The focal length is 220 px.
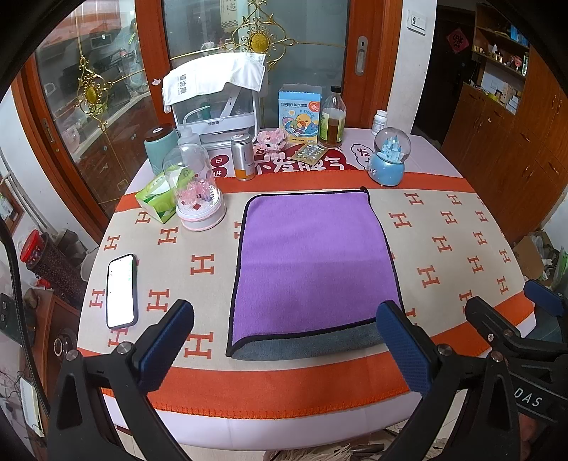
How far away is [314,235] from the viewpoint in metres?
0.42

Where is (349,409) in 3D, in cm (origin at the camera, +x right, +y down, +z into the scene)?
(9.7, 24.8, 23.8)

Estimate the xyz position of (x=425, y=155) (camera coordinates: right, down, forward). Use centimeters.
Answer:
(53.9, -32.2, 65.3)

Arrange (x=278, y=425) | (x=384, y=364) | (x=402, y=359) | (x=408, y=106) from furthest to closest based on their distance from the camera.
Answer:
1. (x=408, y=106)
2. (x=384, y=364)
3. (x=278, y=425)
4. (x=402, y=359)

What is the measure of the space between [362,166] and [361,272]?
353mm

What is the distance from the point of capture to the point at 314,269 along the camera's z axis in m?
0.38

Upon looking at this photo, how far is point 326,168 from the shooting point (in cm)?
56.6

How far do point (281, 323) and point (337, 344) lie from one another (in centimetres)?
9.2

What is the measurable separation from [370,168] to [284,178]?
8.98 inches

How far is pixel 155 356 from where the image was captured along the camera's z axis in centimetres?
6.8

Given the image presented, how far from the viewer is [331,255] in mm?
395

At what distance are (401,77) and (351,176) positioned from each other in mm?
524

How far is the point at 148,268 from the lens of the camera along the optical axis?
38.1cm

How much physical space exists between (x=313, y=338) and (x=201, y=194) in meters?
0.33

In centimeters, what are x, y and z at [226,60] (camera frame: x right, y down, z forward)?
(-15.1, -48.4, 42.7)

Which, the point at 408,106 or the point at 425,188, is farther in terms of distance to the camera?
the point at 408,106

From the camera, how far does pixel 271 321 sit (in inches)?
12.77

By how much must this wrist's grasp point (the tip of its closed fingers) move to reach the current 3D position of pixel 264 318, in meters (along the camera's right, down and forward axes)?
(-0.029, 0.088, 0.196)

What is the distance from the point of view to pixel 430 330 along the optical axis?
11.83 inches

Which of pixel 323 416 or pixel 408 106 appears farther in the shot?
pixel 408 106

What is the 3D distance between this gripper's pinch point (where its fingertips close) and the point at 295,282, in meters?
0.24

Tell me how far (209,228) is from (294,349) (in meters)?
0.29

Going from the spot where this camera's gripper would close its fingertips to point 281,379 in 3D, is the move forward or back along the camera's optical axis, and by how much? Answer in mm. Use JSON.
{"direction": "forward", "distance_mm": 142}

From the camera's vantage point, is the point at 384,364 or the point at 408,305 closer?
the point at 384,364

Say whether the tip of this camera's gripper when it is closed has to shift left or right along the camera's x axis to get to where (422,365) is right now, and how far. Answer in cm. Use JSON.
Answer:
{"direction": "right", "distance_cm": 5.2}

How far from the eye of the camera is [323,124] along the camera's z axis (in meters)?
0.58

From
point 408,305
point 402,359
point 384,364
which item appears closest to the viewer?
point 402,359
